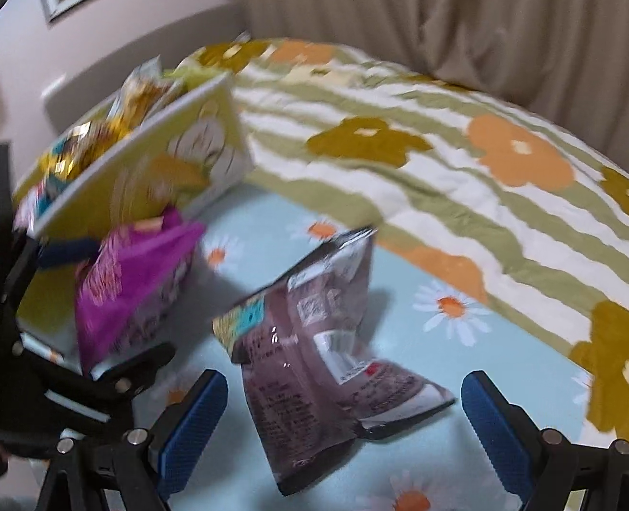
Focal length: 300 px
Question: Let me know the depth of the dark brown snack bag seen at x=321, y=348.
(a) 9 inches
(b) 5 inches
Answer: (b) 5 inches

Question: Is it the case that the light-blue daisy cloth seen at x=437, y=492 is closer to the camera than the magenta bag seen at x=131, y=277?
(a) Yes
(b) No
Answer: (a) Yes

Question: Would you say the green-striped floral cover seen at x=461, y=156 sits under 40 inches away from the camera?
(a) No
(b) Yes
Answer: (b) Yes

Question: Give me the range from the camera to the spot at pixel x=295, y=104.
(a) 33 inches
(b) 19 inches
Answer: (a) 33 inches

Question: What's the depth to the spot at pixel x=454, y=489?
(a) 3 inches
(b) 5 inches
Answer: (b) 5 inches

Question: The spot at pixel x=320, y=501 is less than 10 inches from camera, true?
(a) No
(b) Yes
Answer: (b) Yes

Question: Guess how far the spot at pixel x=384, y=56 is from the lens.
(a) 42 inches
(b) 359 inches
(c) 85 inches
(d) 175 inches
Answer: (a) 42 inches

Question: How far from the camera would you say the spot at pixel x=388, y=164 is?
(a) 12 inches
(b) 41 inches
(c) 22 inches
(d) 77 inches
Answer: (c) 22 inches

